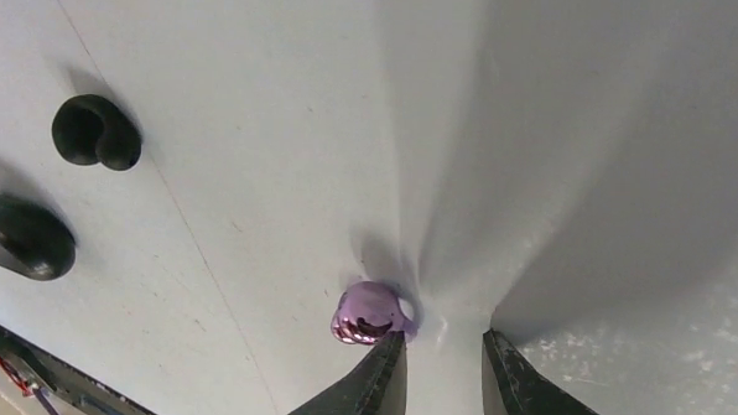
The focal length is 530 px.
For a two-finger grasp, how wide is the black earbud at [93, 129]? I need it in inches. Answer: Roughly 1.0in
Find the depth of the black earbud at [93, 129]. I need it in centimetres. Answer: Roughly 16.2cm
